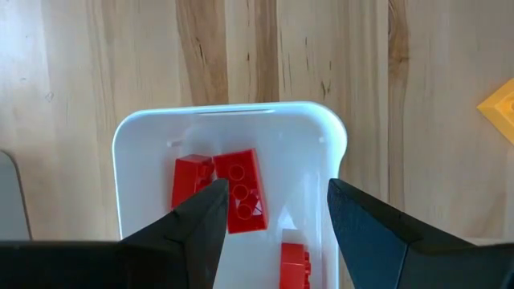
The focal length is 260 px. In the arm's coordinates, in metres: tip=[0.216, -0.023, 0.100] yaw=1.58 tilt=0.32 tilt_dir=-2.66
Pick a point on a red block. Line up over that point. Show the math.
Red block: pixel (236, 164)
Spot straight below the gripper: (291, 160)
Error right in the picture ≈ -0.043 m
Error up in the picture ≈ -0.002 m
Picture right, in the arm's axes = (cos(yaw), sin(yaw)) = (cos(1.58), sin(1.58)) = (-0.009, 1.000)
Picture up, in the arm's axes = (-sin(yaw), cos(yaw)) = (-1.000, -0.009)
Move = error right × picture right + error up × picture up = -0.043 × (-0.009, 1.000) + (-0.002) × (-1.000, -0.009) = (0.002, -0.043) m
New position = tip + move = (0.216, -0.023) + (0.002, -0.043) = (0.218, -0.066) m
Distance to move = √(0.002² + (-0.043)²) = 0.043 m
Lined up before the move (within 0.02 m)? 0.043 ≥ 0.02, so no
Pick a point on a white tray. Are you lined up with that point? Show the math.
White tray: pixel (293, 131)
Spot straight below the gripper: (291, 160)
Error right in the picture ≈ 0.002 m
Error up in the picture ≈ 0.025 m
Picture right, in the arm's axes = (cos(yaw), sin(yaw)) = (cos(1.58), sin(1.58)) = (-0.009, 1.000)
Picture up, in the arm's axes = (-sin(yaw), cos(yaw)) = (-1.000, -0.009)
Move = error right × picture right + error up × picture up = 0.002 × (-0.009, 1.000) + 0.025 × (-1.000, -0.009) = (-0.025, 0.002) m
New position = tip + move = (0.216, -0.023) + (-0.025, 0.002) = (0.191, -0.021) m
Distance to move = √((-0.025)² + 0.002²) = 0.025 m
Lined up (within 0.02 m)? 0.025 ≥ 0.02, so no
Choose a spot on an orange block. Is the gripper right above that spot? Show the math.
Orange block: pixel (496, 107)
Spot straight below the gripper: (291, 160)
Error right in the picture ≈ 0.150 m
Error up in the picture ≈ 0.042 m
Picture right, in the arm's axes = (cos(yaw), sin(yaw)) = (cos(1.58), sin(1.58)) = (-0.009, 1.000)
Picture up, in the arm's axes = (-sin(yaw), cos(yaw)) = (-1.000, -0.009)
Move = error right × picture right + error up × picture up = 0.150 × (-0.009, 1.000) + 0.042 × (-1.000, -0.009) = (-0.043, 0.150) m
New position = tip + move = (0.216, -0.023) + (-0.043, 0.150) = (0.173, 0.127) m
Distance to move = √((-0.043)² + 0.150²) = 0.156 m
Lined up (within 0.02 m)? 0.156 ≥ 0.02, so no
